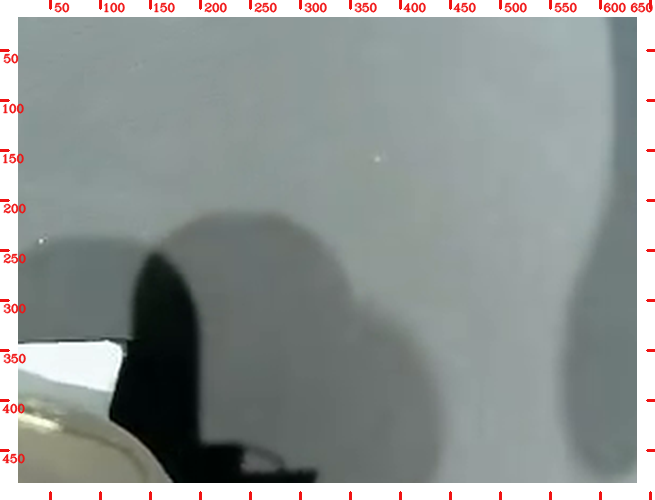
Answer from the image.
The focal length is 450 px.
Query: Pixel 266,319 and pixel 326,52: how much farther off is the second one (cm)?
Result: 2.5
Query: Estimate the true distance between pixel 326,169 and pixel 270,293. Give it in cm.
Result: 4.8
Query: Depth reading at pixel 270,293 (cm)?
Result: 14.4
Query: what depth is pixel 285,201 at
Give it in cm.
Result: 15.1
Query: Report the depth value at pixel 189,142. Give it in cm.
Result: 14.4
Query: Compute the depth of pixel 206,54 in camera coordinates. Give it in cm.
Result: 15.2
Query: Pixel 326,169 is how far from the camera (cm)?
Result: 15.7
